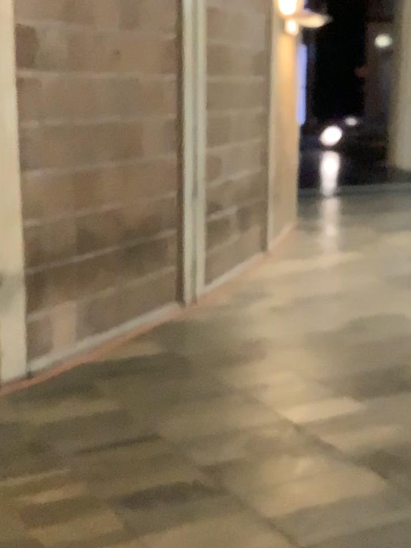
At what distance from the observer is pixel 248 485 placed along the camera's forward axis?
3.54 m

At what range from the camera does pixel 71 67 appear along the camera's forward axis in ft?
15.9

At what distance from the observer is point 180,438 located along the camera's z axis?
400cm

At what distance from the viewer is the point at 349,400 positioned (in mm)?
4458

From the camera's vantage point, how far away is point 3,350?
4.64m

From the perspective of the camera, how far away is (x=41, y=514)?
3.28 meters

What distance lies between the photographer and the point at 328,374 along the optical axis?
4827 mm

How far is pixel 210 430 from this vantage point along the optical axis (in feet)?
13.4
